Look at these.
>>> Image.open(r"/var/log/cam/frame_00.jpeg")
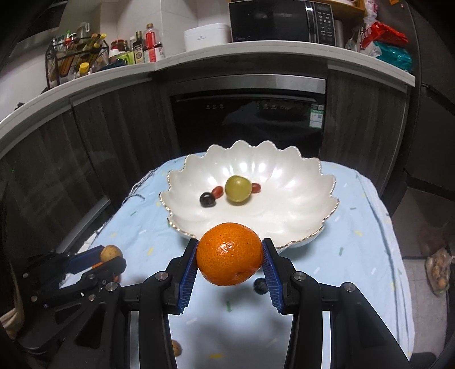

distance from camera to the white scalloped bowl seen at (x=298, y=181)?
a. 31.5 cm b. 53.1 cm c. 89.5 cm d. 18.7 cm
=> a.
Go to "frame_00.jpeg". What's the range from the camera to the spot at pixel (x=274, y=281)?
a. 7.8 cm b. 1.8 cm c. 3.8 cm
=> a.
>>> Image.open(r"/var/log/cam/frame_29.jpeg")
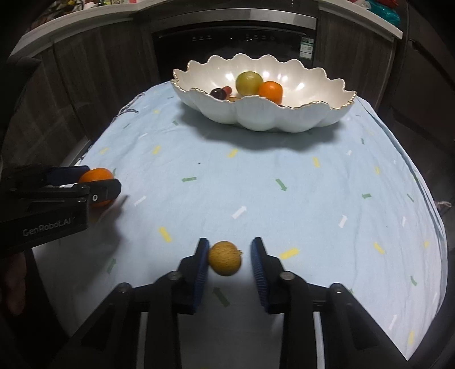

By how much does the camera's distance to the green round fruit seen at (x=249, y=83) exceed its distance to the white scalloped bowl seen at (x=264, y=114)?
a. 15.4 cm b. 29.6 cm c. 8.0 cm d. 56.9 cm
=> c.
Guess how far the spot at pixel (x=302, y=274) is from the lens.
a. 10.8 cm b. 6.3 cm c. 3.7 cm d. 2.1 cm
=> a.
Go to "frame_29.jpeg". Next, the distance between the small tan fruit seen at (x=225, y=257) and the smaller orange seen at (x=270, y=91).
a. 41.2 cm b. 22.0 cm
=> b.
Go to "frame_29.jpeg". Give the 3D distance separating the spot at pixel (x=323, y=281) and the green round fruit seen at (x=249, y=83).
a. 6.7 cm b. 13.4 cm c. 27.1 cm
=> c.
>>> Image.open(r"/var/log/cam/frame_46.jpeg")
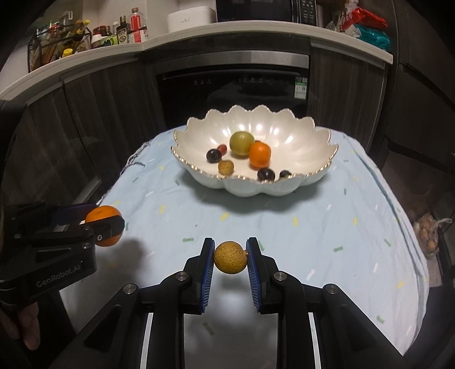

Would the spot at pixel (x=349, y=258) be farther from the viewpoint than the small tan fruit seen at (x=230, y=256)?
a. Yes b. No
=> a.
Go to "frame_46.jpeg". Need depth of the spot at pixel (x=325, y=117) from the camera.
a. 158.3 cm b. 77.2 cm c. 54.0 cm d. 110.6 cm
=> c.
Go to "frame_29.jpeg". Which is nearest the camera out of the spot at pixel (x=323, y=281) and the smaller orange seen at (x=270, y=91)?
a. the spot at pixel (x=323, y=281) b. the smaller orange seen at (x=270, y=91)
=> a.
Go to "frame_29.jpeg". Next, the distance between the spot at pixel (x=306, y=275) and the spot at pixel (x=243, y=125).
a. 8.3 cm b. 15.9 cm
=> b.
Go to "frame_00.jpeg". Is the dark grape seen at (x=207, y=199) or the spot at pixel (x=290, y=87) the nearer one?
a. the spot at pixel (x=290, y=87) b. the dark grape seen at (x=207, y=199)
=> b.
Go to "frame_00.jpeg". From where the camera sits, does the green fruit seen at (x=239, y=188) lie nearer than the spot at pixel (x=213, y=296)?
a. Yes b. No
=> b.
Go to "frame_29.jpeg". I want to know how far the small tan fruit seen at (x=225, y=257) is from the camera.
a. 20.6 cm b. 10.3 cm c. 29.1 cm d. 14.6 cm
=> b.
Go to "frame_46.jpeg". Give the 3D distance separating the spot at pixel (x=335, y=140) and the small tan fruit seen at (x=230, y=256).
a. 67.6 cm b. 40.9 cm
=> b.
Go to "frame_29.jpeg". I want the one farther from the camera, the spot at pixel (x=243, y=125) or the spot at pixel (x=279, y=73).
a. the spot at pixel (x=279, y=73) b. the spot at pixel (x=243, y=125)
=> a.
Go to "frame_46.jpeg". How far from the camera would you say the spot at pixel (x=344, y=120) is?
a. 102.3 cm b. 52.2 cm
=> b.
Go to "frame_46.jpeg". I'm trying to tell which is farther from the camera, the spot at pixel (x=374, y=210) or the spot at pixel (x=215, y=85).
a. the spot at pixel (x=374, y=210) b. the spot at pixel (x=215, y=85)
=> b.
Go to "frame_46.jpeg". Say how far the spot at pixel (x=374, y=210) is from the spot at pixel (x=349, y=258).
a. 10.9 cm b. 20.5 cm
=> a.
